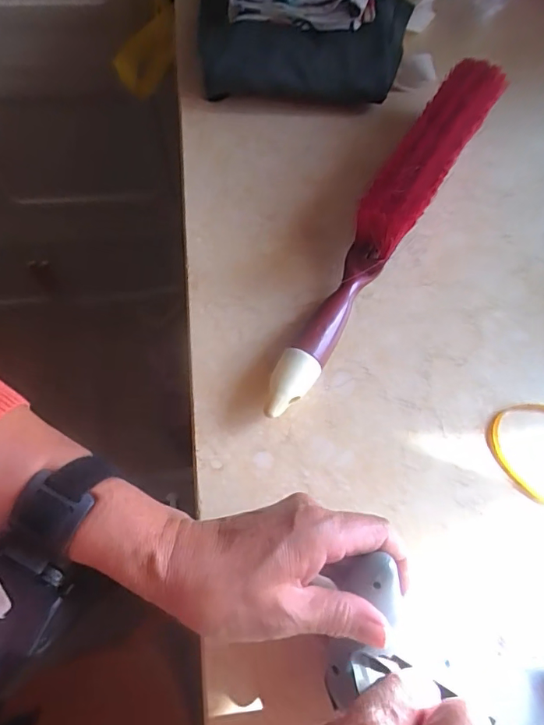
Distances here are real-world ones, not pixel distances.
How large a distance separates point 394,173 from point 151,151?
0.66 m

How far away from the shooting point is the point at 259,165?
45.6cm

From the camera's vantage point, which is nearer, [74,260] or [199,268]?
[199,268]

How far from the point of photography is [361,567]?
0.27m

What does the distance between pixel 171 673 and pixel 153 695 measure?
0.04 metres

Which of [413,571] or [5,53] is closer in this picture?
[413,571]

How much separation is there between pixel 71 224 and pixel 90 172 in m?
0.23

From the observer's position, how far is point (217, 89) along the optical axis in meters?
0.47

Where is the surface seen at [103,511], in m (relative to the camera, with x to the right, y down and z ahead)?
(-0.088, 0.078, 0.252)

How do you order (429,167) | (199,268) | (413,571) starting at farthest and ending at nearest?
(199,268) > (429,167) > (413,571)

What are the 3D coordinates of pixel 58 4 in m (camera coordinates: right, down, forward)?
(-0.286, -0.478, 0.641)

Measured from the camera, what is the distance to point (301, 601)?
0.25 m

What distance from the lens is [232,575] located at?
0.24 metres

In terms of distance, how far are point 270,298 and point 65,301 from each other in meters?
1.02

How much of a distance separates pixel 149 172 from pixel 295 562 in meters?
0.88

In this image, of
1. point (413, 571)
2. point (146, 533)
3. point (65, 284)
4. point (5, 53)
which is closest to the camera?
point (146, 533)

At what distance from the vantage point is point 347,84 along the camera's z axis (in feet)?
1.50

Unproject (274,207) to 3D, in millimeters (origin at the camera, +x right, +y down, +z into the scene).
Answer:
(2, -141, 437)

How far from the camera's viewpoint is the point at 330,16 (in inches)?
17.92

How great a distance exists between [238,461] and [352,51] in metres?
0.40

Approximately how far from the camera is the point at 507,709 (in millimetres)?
254

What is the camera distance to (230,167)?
0.46 metres

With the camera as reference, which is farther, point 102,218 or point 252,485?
point 102,218
